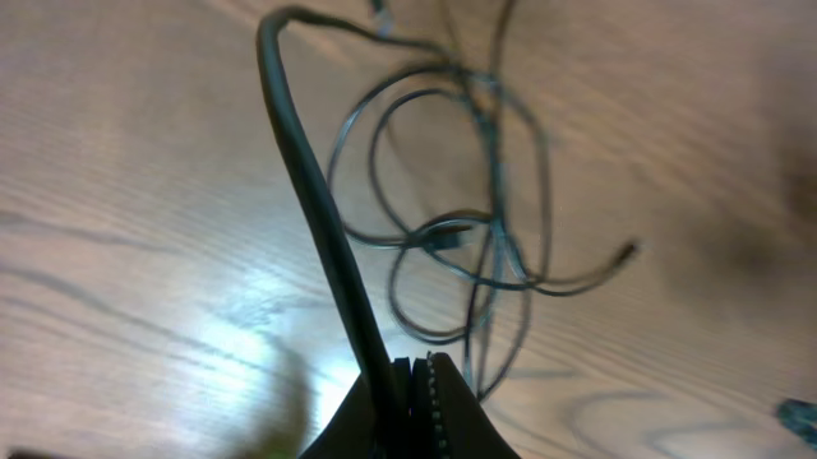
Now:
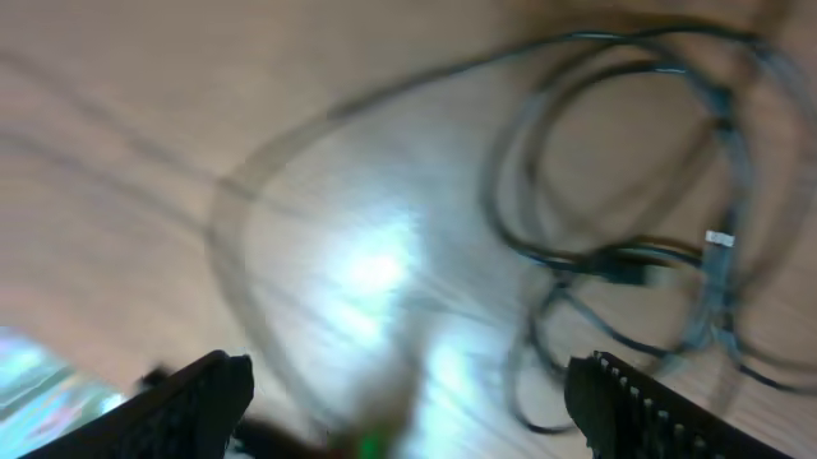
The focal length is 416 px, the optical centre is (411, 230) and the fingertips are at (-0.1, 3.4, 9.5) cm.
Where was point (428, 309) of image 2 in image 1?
[300, 307]
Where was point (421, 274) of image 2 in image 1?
[288, 279]
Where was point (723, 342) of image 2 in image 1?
[516, 274]
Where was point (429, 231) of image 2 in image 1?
[287, 241]
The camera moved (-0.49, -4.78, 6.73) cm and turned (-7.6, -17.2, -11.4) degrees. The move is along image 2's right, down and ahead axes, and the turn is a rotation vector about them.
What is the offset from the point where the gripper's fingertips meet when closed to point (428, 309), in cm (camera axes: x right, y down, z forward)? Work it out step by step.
Same point in image 1: (300, 307)
Lens distortion: small
With the camera's turn undone = (300, 307) rotated by (7.6, 17.2, 11.4) degrees = (420, 239)
Parallax in y = 239 − 309 = -70 px
Pixels from centre = 239 − 230 = 9 px
Depth = (focal length × move down − pixels from centre × move ahead) / parallax = (416 × (-4.78) − 9 × 6.73) / (-70) = (-1988.48 − 60.57) / (-70) = -2049.05 / (-70) = 29.3 cm
Right of the camera = (x − centre x) × depth / focal length = (428 − 411) × 29.3 / 416 = 1.2 cm
Down from the camera = (y − centre y) × depth / focal length = (309 − 230) × 29.3 / 416 = 5.6 cm
Offset = (right, down, depth) − fingertips = (1.2, 5.6, 29.3) − (-0.1, 3.4, 9.5) = (1.3, 2.2, 19.8) cm
Between the fingers? no
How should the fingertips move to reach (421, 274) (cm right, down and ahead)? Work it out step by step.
Same point in image 1: (288, 279)
Lens distortion: small
With the camera's turn undone = (288, 279) rotated by (7.6, 17.2, 11.4) degrees = (414, 211)
Parallax in y = 211 − 274 = -63 px
Pixels from centre = 211 − 230 = -19 px
Depth = (focal length × move down − pixels from centre × move ahead) / parallax = (416 × (-4.78) − (-19) × 6.73) / (-63) = (-1988.48 − (-127.87)) / (-63) = -1860.61 / (-63) = 29.5 cm
Right of the camera = (x − centre x) × depth / focal length = (421 − 411) × 29.5 / 416 = 0.7 cm
Down from the camera = (y − centre y) × depth / focal length = (274 − 230) × 29.5 / 416 = 3.1 cm
Offset = (right, down, depth) − fingertips = (0.7, 3.1, 29.5) − (-0.1, 3.4, 9.5) = (0.8, -0.3, 20.0) cm
Between the fingers? no
